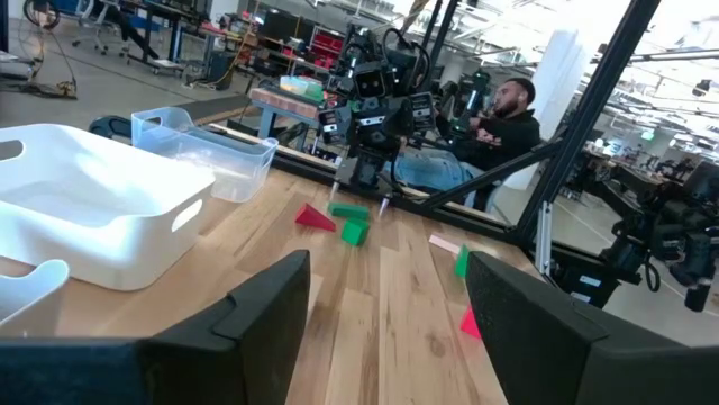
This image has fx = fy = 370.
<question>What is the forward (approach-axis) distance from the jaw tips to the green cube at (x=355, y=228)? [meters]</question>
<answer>Around 0.411 m</answer>
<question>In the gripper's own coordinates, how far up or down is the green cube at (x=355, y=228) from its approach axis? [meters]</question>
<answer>0.165 m down</answer>
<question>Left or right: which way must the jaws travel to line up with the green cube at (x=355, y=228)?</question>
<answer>Left</answer>
